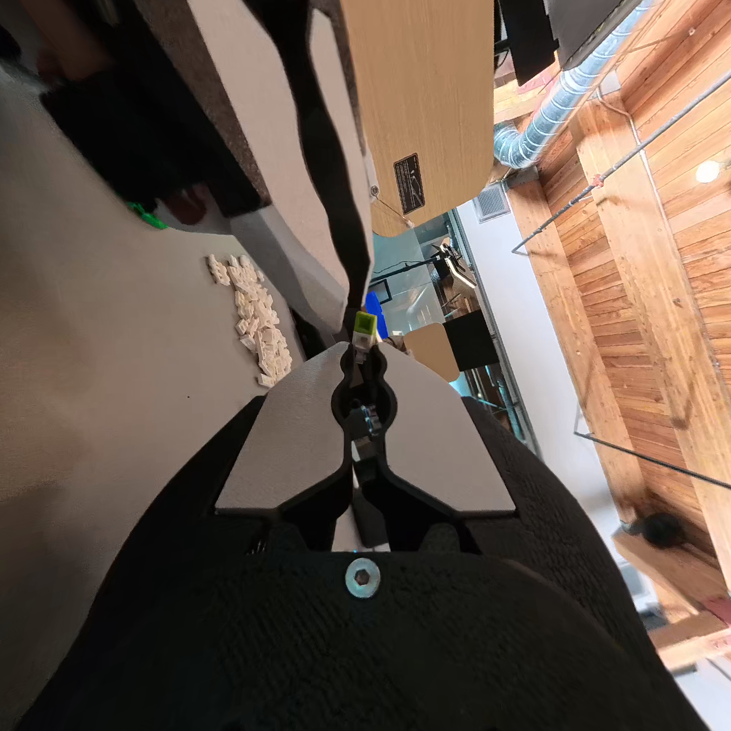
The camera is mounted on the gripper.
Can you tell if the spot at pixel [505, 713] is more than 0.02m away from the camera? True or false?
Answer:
True.
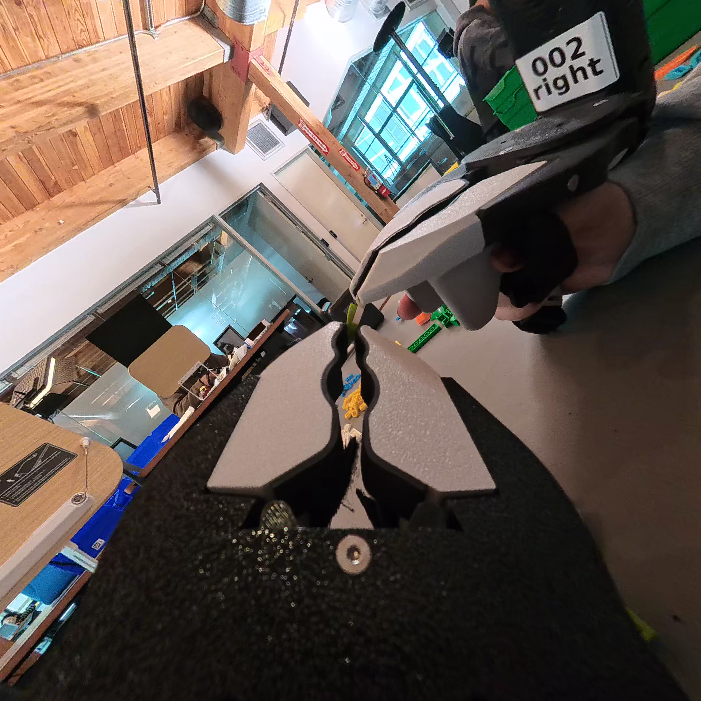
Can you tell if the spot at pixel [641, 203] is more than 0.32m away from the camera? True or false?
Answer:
False.
